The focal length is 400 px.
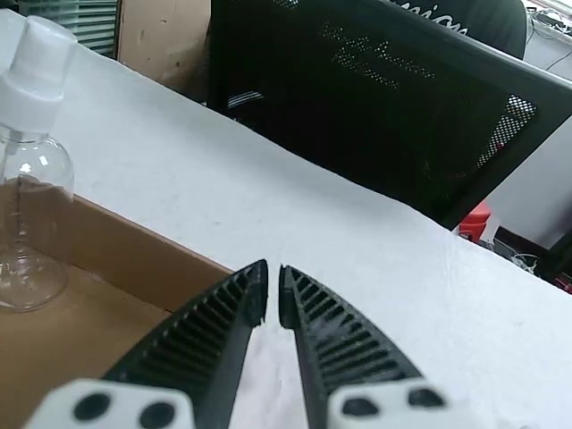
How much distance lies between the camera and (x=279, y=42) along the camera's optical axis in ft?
1.593

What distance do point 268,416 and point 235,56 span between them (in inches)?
18.10

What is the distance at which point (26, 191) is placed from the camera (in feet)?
0.585

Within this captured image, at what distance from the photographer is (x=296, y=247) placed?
323 mm

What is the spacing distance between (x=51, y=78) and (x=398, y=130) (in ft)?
1.301

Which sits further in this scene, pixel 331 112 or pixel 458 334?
pixel 331 112

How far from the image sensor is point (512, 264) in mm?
409

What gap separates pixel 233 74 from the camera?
563 millimetres

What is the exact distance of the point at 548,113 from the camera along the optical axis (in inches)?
14.92

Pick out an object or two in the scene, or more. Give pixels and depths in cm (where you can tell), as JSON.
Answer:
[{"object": "bottle", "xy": [27, 197], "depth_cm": 18.0}, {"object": "black mesh chair", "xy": [375, 107]}]

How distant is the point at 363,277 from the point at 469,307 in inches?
3.72

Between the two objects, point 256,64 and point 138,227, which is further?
point 256,64

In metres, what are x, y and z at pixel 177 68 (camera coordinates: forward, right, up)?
(1.025, -0.297, 0.371)

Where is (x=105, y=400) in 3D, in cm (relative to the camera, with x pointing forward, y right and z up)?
(7.3, -3.4, -3.4)

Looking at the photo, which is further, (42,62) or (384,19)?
(384,19)

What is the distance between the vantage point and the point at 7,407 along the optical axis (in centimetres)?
17.9

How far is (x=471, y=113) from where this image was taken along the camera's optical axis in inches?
16.49
